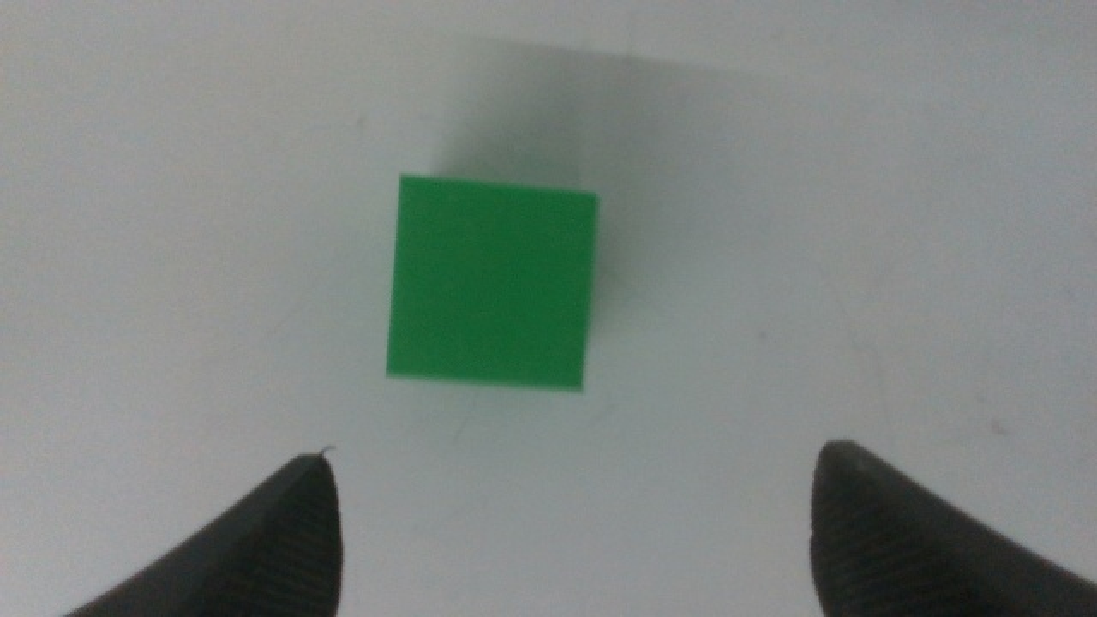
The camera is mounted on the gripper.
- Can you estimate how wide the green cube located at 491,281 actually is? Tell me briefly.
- 4.9 cm wide.
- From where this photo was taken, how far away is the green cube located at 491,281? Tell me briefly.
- 19.1 cm from the camera.
